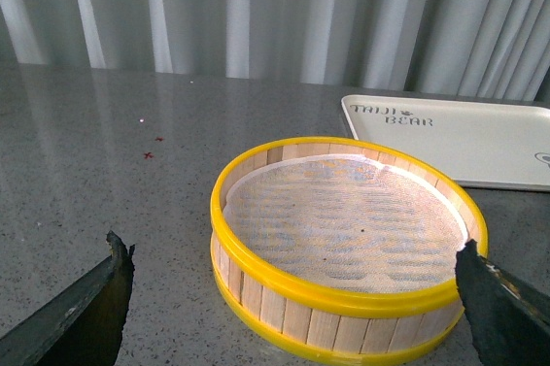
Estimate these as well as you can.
The bamboo steamer — how far ahead of the fingertips along the approach axis? Tell me briefly.
About 4 inches along the axis.
Looking at the gripper, is the bamboo steamer off to its left or its right? Tell me briefly.
right
In the end effector frame, what up/down move lines me up with the bamboo steamer? Tell me briefly.
Just 5 inches down.
